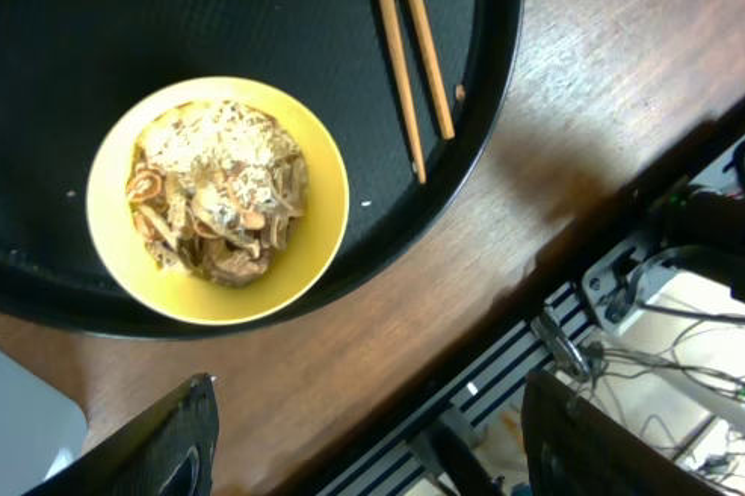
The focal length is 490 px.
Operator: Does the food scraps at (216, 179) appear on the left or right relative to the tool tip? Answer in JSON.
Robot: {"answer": "left"}
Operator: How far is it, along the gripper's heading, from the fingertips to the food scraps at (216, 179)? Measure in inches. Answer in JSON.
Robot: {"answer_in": 6.6}
